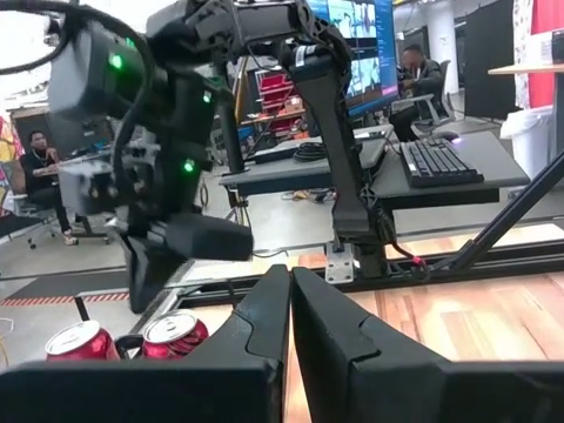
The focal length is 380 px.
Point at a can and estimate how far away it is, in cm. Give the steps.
Position in the image: (82, 342)
Edge pixels: (48, 340), (113, 340)
Span in the image = 113 - 48 = 65 px
Actual span ≈ 6.4 cm
Depth = focal length · actual span / span in the image = 380 · 6.4 / 65 = 37.4 cm
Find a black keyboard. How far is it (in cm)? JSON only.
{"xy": [435, 168], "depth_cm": 94.1}
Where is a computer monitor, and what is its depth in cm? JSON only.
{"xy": [375, 74], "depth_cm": 120.9}
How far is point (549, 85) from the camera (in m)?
2.82
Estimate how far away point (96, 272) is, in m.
3.39
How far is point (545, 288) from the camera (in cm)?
55.7
